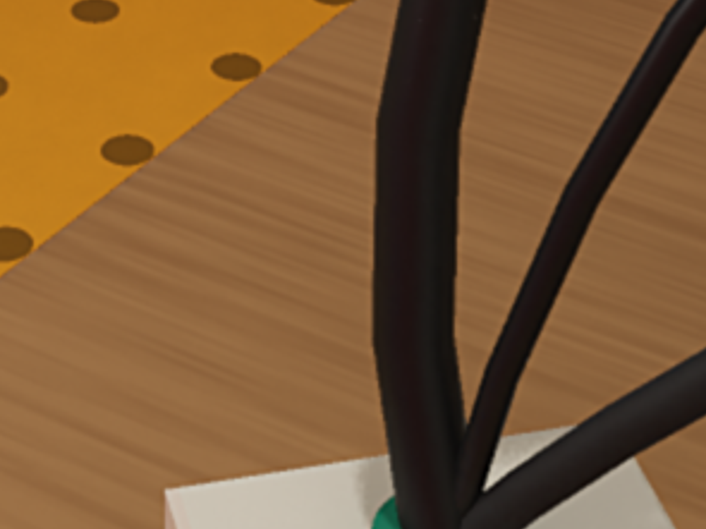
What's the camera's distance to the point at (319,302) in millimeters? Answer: 514 mm
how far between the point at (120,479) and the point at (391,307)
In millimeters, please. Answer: 156 mm
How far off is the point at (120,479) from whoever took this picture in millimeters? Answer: 458 mm
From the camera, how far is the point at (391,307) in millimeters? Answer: 321 mm
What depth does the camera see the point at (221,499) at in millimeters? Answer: 344 mm
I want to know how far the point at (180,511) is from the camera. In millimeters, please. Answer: 342 mm
